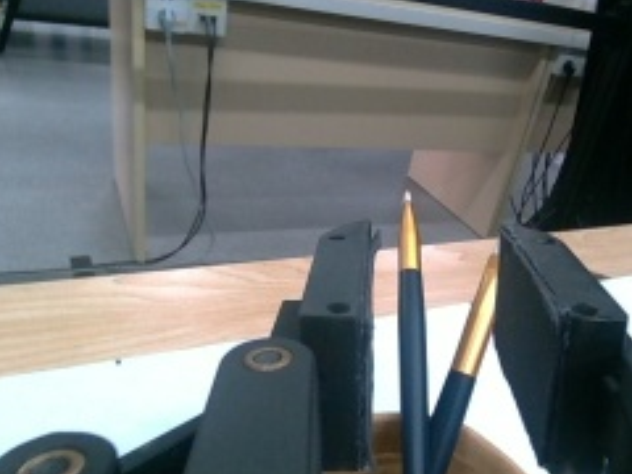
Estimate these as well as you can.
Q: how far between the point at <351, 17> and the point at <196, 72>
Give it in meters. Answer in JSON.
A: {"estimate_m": 0.41}
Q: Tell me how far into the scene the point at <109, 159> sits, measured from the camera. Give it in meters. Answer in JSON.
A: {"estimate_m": 2.22}
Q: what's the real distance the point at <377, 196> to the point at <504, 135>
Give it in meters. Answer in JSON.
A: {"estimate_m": 0.56}
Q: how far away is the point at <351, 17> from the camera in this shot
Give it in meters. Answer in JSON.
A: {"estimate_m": 1.46}
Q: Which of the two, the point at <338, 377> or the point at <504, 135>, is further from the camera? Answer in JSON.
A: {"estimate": "point at <504, 135>"}
